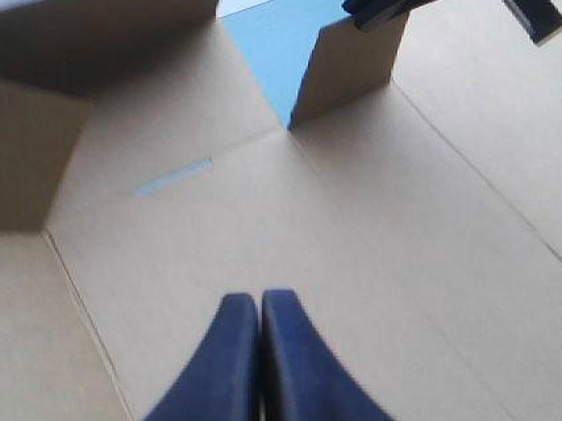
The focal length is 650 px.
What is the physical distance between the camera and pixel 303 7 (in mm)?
772

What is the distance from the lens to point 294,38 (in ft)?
2.36

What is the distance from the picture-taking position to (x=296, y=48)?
70.4cm

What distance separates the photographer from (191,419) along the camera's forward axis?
0.257 feet

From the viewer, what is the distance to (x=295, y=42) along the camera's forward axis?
714 millimetres

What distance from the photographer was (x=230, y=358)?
93 millimetres

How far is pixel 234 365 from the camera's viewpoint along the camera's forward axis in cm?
9.1

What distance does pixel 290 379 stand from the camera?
8.7cm
